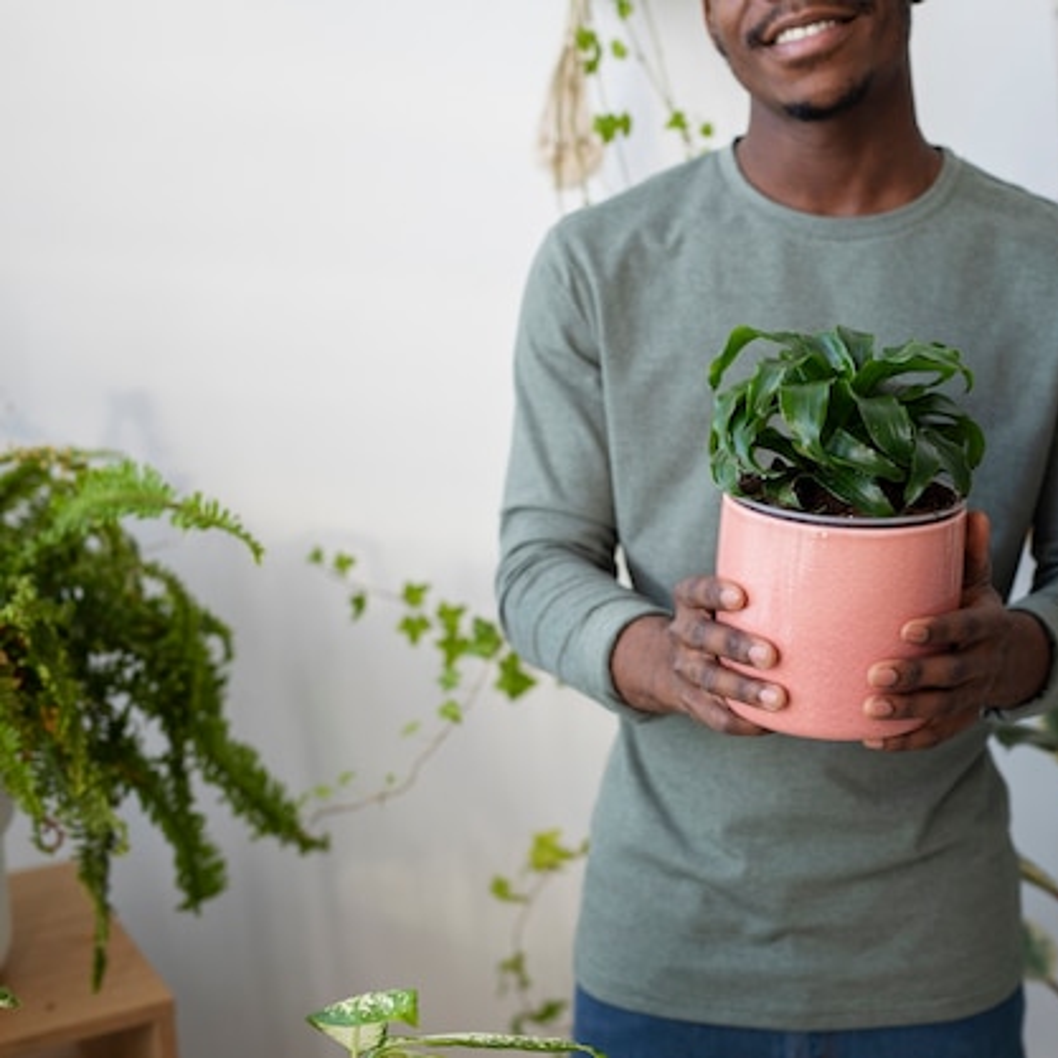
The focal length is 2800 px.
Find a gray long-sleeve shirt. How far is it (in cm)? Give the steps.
Pixel: (635, 485)
Edge pixels: (772, 1026), (848, 219)
Size in pixels = √((848 - 772)² + (1026 - 219)²) = 811 px
Physical size ≈ 69.8 cm
Distance from the camera = focal length × physical size / size in pixels = 2800 × 69.8 / 811 = 241.0 cm
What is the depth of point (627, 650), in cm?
228.6
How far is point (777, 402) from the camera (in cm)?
205.8
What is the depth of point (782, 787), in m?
2.392
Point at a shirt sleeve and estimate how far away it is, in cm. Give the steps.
Pixel: (561, 493)
Edge pixels: (551, 234), (572, 686)
Size in pixels = √((572 - 551)² + (686 - 234)²) = 452 px
Physical size ≈ 39.0 cm
Distance from the camera = focal length × physical size / size in pixels = 2800 × 39.0 / 452 = 241.6 cm
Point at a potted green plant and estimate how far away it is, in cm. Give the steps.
Pixel: (841, 506)
Edge pixels: (830, 734), (846, 328)
Size in pixels = √((846 - 830)² + (734 - 328)²) = 406 px
Physical size ≈ 30.0 cm
Distance from the camera = focal length × physical size / size in pixels = 2800 × 30.0 / 406 = 206.9 cm
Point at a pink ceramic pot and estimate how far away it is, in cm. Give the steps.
Pixel: (835, 605)
Edge pixels: (772, 729), (879, 521)
Size in pixels = √((879 - 772)² + (729 - 521)²) = 234 px
Physical size ≈ 17.3 cm
Distance from the camera = focal length × physical size / size in pixels = 2800 × 17.3 / 234 = 207.0 cm
